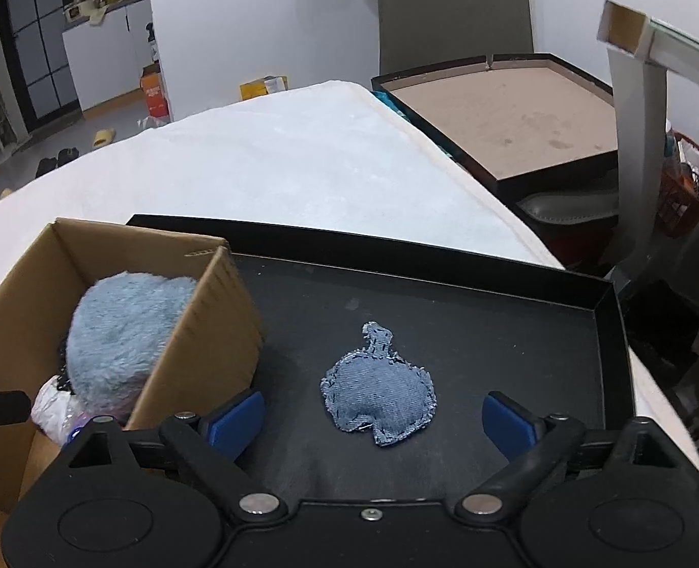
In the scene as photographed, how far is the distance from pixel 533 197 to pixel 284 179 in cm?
27.6

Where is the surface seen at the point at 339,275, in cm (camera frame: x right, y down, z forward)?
(-0.7, -0.6, 28.4)

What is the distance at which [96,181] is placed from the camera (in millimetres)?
454

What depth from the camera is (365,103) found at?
20.25 inches

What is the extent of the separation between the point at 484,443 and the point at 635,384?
0.414 feet

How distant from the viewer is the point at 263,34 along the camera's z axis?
121.2 centimetres

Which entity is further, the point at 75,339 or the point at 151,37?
the point at 151,37

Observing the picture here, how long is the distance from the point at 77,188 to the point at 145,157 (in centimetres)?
12.0

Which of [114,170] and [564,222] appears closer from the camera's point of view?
[564,222]

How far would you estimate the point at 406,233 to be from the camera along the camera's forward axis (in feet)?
1.055

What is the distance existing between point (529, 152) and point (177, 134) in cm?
51.5

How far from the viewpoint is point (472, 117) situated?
1.637ft

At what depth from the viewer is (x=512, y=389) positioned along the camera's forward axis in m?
0.217

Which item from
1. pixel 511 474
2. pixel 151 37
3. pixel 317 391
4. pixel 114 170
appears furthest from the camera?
pixel 151 37

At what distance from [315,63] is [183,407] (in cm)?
155.0

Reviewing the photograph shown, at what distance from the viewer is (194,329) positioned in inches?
5.88

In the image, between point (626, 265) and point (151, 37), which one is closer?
point (626, 265)

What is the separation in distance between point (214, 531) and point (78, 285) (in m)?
0.258

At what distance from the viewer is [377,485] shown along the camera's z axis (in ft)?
0.608

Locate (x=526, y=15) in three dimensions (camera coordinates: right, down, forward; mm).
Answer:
(390, -623, 635)

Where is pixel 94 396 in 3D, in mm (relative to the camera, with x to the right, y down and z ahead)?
(-126, 53, 150)

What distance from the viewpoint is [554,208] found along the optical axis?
0.387 meters

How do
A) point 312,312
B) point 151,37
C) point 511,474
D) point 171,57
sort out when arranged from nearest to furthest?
1. point 511,474
2. point 312,312
3. point 171,57
4. point 151,37
